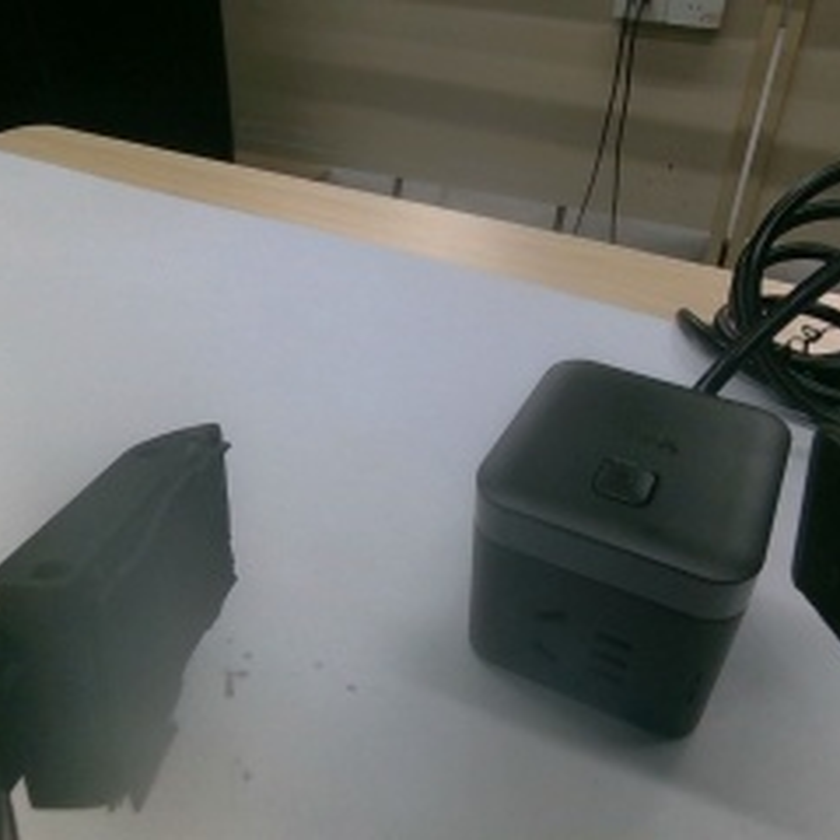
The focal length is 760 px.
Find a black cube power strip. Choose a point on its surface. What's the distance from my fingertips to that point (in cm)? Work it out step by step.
Where the fingertips would meet: at (503, 463), depth: about 11.2 cm
Black cube power strip: at (631, 533), depth: about 14.9 cm
Ahead = object depth - fingertip depth = 14.9 - 11.2 = 3.7 cm
Right of the fingertips: about 2.8 cm
Down from the fingertips: about 1.6 cm
Distance = sqrt(ahead^2 + right^2 + down^2) = sqrt(3.7^2 + 2.8^2 + 1.6^2) = 4.9 cm
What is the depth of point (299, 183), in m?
0.496
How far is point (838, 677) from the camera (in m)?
0.190
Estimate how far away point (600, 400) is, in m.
0.183
